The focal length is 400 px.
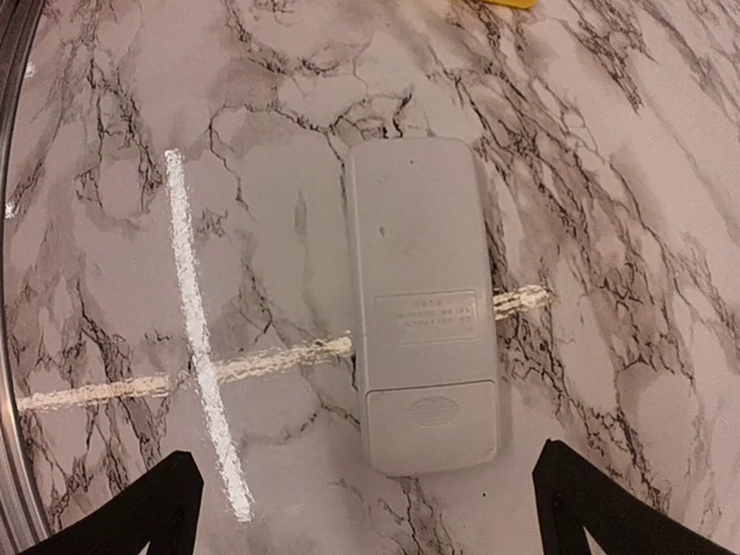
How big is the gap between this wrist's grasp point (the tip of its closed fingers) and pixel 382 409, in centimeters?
4.7

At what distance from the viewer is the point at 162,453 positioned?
15.4 cm

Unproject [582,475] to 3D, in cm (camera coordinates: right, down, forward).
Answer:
(5.0, 4.6, 7.3)

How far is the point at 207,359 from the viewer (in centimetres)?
16.1

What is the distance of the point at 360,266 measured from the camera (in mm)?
149

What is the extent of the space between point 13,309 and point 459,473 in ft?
0.82

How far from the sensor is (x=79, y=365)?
0.16 metres

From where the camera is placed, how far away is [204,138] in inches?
7.01

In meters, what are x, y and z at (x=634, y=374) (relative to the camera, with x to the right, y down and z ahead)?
(0.130, 0.047, 0.155)

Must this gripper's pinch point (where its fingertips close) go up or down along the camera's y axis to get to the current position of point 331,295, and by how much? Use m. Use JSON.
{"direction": "up", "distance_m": 0.043}

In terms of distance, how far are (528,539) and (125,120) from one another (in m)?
0.29

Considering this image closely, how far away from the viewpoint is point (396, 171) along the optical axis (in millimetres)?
154

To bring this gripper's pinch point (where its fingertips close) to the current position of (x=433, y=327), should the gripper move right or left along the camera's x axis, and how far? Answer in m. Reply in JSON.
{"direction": "right", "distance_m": 0.024}

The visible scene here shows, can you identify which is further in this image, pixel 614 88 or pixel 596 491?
pixel 614 88

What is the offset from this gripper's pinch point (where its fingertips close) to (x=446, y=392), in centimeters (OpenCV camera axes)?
(2.9, -0.8, 4.7)

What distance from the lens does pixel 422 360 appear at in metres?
0.14

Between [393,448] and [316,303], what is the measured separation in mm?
66

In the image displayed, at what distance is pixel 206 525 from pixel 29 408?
119 mm

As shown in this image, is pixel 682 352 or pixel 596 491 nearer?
pixel 596 491

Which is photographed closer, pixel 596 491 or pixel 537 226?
pixel 596 491

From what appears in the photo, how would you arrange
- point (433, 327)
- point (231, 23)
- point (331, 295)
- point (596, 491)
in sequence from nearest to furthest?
point (596, 491) < point (433, 327) < point (331, 295) < point (231, 23)

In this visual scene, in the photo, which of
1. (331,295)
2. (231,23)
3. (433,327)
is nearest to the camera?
(433,327)

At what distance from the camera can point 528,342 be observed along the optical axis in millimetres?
159

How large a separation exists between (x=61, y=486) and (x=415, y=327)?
0.20 metres

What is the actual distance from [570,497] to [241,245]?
153mm

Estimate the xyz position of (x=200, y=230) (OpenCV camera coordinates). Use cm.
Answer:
(-7.3, -2.0, 17.0)

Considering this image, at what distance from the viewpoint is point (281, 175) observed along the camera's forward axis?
0.17 m
